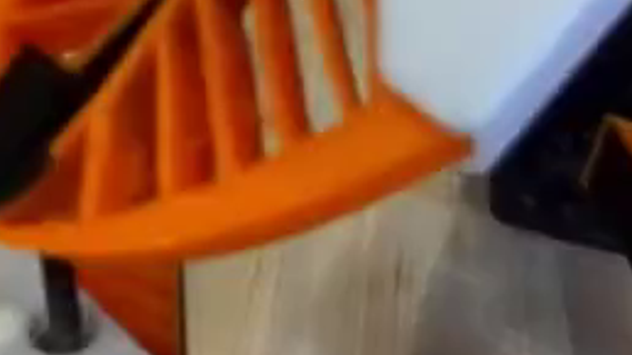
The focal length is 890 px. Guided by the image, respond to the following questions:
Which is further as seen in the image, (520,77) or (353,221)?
(353,221)

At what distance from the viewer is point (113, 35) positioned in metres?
0.136

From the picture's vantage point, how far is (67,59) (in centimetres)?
15.6

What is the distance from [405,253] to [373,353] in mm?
65

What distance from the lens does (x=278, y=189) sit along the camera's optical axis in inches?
4.57

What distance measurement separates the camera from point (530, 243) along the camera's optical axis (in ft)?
1.493

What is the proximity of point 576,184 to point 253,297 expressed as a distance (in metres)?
0.185

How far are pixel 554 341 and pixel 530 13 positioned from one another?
0.323 metres

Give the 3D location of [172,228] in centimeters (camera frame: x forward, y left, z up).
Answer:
(11.9, 1.9, -0.7)

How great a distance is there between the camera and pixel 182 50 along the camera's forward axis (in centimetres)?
12.7

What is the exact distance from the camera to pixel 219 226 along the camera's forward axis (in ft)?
0.388

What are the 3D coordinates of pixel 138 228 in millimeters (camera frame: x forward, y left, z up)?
(120, 24, -7)

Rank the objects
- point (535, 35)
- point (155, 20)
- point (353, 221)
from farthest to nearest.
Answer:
point (353, 221)
point (155, 20)
point (535, 35)

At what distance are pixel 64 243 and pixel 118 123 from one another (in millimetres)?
20

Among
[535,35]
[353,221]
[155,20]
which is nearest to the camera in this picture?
[535,35]

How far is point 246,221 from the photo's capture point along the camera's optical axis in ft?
0.386

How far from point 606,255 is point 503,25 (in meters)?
0.377

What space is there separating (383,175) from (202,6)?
0.119 feet

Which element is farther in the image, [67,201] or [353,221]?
[353,221]

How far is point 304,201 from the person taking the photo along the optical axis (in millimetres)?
116

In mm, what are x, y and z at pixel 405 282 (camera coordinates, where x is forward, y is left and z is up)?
(413, -38, -46)

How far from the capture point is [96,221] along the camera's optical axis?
0.121m

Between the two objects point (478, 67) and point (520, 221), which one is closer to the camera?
point (478, 67)
